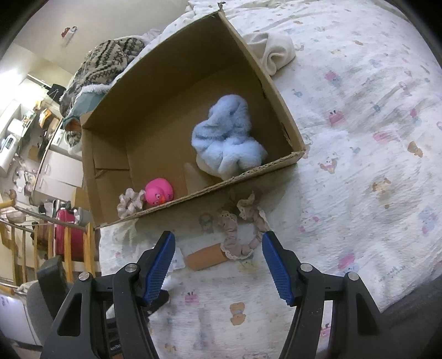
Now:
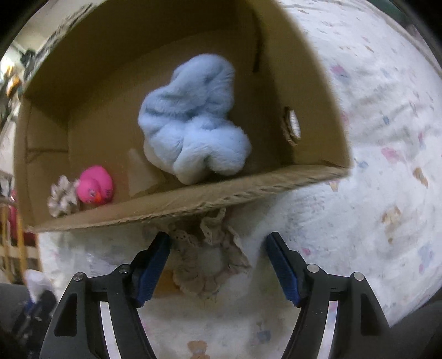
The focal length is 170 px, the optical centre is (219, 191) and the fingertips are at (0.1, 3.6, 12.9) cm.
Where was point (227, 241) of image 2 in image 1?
[256, 214]
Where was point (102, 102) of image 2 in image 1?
[156, 130]
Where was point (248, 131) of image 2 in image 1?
[266, 141]
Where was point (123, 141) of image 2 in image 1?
[178, 158]
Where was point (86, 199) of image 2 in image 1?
[153, 201]
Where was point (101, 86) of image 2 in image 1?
[152, 118]
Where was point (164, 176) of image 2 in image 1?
[211, 179]
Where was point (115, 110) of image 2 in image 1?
[169, 136]
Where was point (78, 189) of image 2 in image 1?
[145, 195]
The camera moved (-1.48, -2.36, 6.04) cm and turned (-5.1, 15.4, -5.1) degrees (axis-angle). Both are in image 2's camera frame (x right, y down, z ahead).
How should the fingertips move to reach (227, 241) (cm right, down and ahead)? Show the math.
In image 1: (256, 214)
Lens distortion: small
With the camera's turn undone = (256, 214) rotated by (5.1, -15.4, 5.1) degrees = (208, 199)
Shift in y = 199 - 241 = -42 px
Pixels from centre = 199 - 191 = 8 px
Depth = (focal length · move down - pixels from centre · move ahead) / shift = (170 · (-2.36) - 8 · 6.04) / (-42) = (-401.2 - 48.32) / (-42) = -449.52 / (-42) = 10.7 cm
Right of the camera = (x - centre x) · depth / focal length = (227 - 219) · 10.7 / 170 = 0.5 cm
Down from the camera = (y - centre y) · depth / focal length = (241 - 191) · 10.7 / 170 = 3.1 cm
Offset = (right, down, depth) - fingertips = (0.5, 3.1, 10.7) - (0.1, 3.6, 12.9) = (0.4, -0.5, -2.2) cm
If I closed now, would that point be between the fingertips? yes
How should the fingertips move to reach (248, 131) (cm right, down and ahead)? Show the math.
In image 1: (266, 141)
Lens distortion: small
With the camera's turn undone = (266, 141) rotated by (5.1, -15.4, 5.1) degrees = (225, 129)
Shift in x = 225 - 248 = -23 px
Pixels from centre = 225 - 219 = 6 px
Depth = (focal length · move right - pixels from centre · move ahead) / shift = (170 · (-1.48) - 6 · 6.04) / (-23) = (-251.6 - 36.24) / (-23) = -287.84 / (-23) = 12.5 cm
Right of the camera ≈ 2.2 cm
Down from the camera ≈ -4.6 cm
Offset = (right, down, depth) - fingertips = (2.2, -4.6, 12.5) - (0.1, 3.6, 12.9) = (2.1, -8.2, -0.4) cm
If I closed now, would that point be between the fingertips? no
